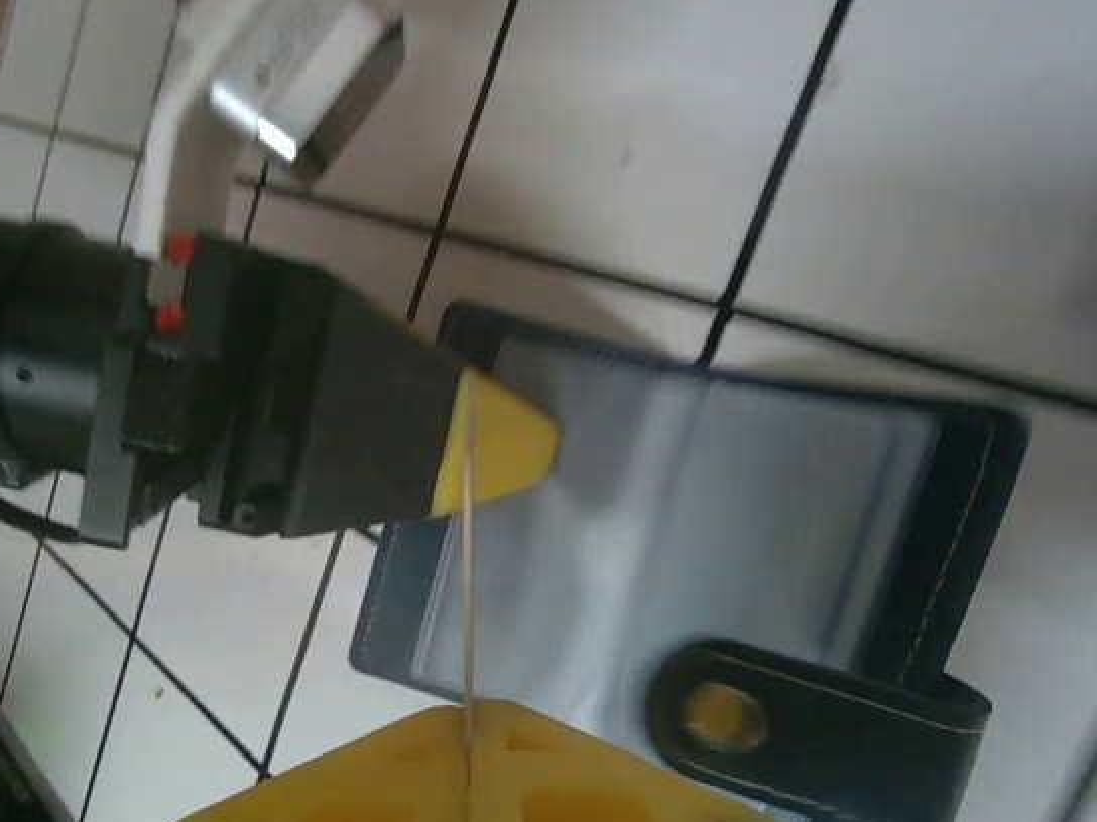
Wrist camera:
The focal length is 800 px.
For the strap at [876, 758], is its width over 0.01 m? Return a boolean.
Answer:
true
